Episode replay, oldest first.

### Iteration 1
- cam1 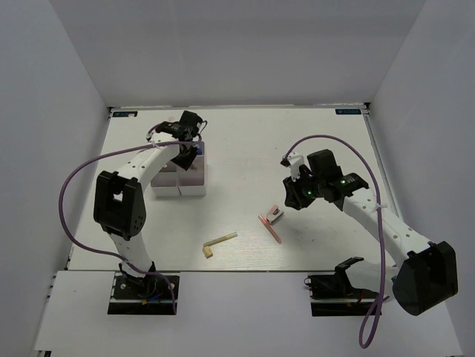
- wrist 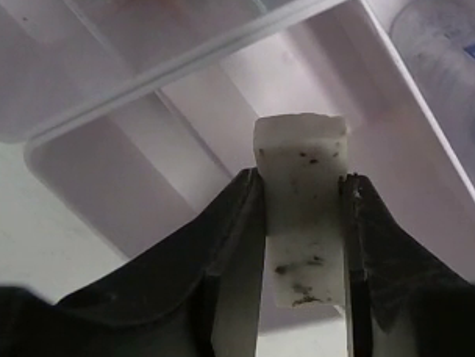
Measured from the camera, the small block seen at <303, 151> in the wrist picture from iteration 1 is 137 mm away.

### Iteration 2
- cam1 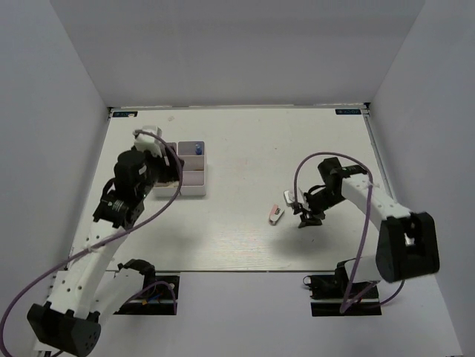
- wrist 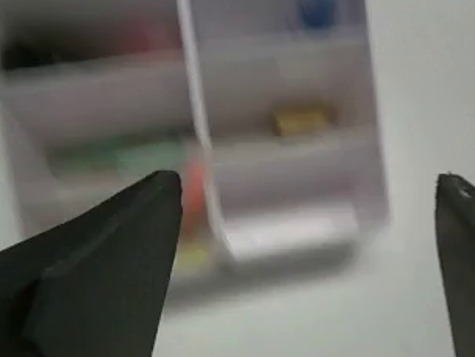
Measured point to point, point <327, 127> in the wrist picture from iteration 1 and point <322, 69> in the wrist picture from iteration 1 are 107 mm apart.
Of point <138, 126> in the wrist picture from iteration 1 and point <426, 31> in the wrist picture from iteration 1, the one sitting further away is point <138, 126> in the wrist picture from iteration 1.
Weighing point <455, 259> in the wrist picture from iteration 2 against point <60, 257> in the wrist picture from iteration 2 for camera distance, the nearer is point <60, 257> in the wrist picture from iteration 2.
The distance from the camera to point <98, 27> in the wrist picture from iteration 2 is 344 mm.
